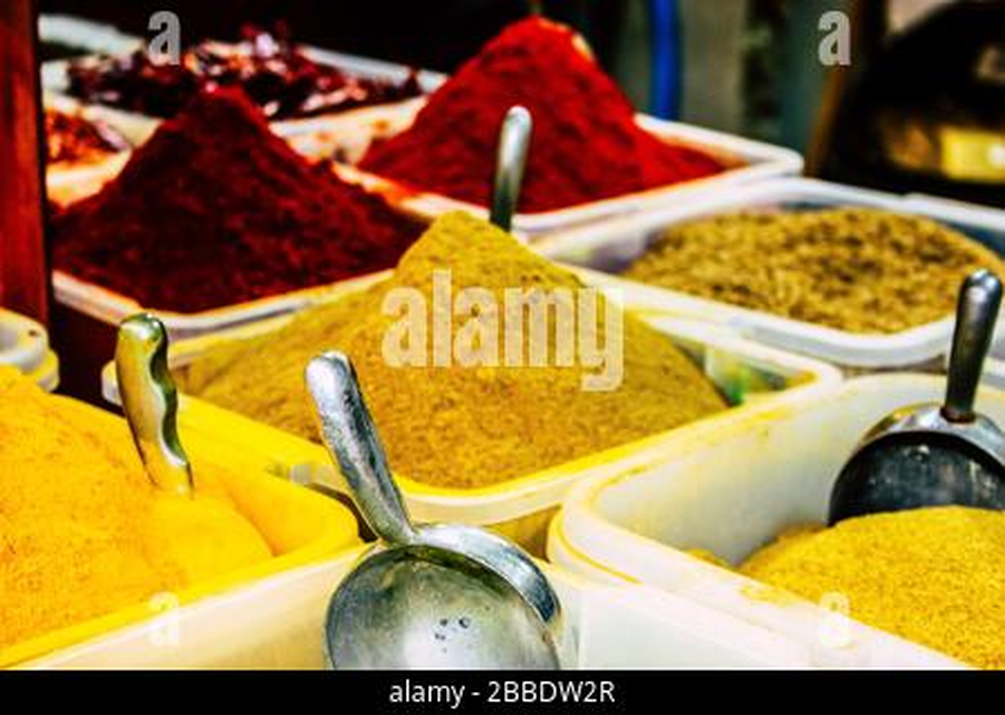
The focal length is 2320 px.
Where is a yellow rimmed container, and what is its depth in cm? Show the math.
Pixel: (532, 490)
Edge pixels: (110, 396), (834, 383)
Size in the image = sqrt((834 - 110)^2 + (396 - 383)^2) = 724 px
True size ≈ 42.8 cm
Distance from the camera = focal length * true size / size in the image = 2320 * 42.8 / 724 = 137.1 cm
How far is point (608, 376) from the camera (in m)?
1.45
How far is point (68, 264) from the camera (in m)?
1.71
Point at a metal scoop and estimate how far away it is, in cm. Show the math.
Pixel: (423, 568)
Edge pixels: (307, 369), (494, 669)
Size in the image = sqrt((494 - 307)^2 + (669 - 369)^2) = 354 px
True size ≈ 16.8 cm
Distance from the camera = focal length * true size / size in the image = 2320 * 16.8 / 354 = 110.1 cm
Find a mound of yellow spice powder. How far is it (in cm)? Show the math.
Pixel: (461, 396)
Edge pixels: (179, 374), (720, 396)
Size in the image = sqrt((720 - 179)^2 + (396 - 374)^2) = 541 px
True size ≈ 32.9 cm
Distance from the camera = focal length * true size / size in the image = 2320 * 32.9 / 541 = 141.1 cm
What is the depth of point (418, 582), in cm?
110.6
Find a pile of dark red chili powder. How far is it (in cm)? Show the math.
Pixel: (224, 215)
Edge pixels: (54, 220), (416, 224)
Size in the image = sqrt((416 - 54)^2 + (224 - 220)^2) = 362 px
True size ≈ 27.0 cm
Distance from the camera = focal length * true size / size in the image = 2320 * 27.0 / 362 = 173.0 cm
